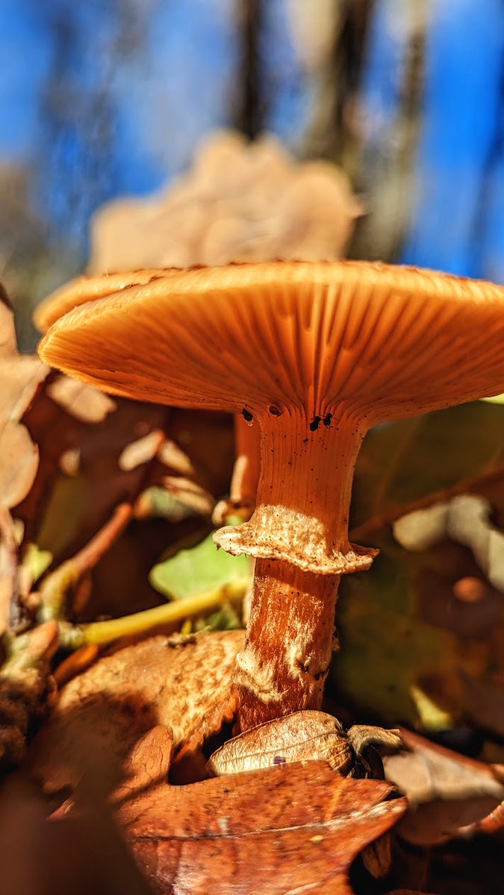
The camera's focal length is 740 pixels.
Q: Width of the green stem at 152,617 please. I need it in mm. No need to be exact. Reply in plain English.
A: Around 3 millimeters, I'd say.
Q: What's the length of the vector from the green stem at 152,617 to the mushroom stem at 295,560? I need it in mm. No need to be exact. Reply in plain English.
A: Estimated: 40 millimeters.
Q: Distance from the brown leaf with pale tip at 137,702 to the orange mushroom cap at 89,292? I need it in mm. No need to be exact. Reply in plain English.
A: Roughly 65 millimeters in a straight line.
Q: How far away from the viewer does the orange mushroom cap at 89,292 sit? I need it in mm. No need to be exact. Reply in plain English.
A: Looks like 106 millimeters.
